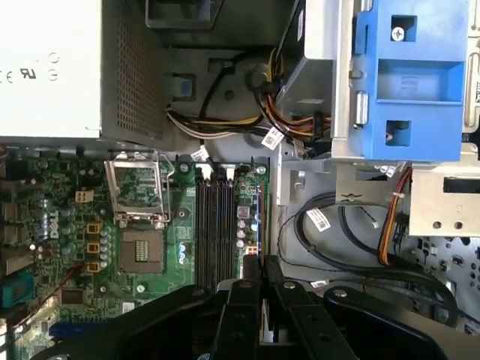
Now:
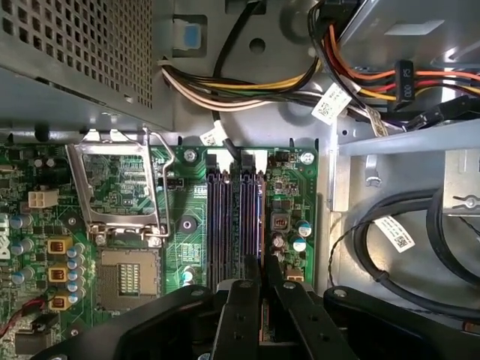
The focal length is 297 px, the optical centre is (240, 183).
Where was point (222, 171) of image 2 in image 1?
[205, 178]
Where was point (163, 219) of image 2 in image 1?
[166, 210]
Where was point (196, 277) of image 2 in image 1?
[187, 249]
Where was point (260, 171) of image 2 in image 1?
[230, 179]
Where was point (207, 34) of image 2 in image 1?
[196, 86]
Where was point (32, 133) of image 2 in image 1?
[74, 151]
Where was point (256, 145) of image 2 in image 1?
[227, 160]
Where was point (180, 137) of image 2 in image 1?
[177, 155]
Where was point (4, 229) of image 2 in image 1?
[55, 217]
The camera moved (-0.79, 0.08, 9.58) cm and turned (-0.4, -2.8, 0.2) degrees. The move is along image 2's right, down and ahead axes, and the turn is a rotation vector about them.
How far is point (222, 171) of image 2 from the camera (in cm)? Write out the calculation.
In image 1: (205, 178)
Lens distortion: small
With the camera's turn undone = (205, 178) rotated by (0.4, 2.8, -0.2) degrees = (220, 176)
Shift in y = 176 - 171 = 5 px, too small to triangulate
Estimated depth ≈ 17.1 cm
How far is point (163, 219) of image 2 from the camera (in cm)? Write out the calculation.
In image 1: (166, 210)
Lens distortion: small
With the camera's turn undone = (166, 210) rotated by (0.4, 2.8, -0.2) degrees = (181, 208)
Shift in x = 181 - 163 = 18 px
Pixels from centre = 181 - 240 = -59 px
Depth = (focal length × move right - pixels from centre × move ahead) / shift = (297 × (-0.79) - (-59) × 9.58) / 18 = (-234.63 - (-565.22)) / 18 = 330.59 / 18 = 18.4 cm
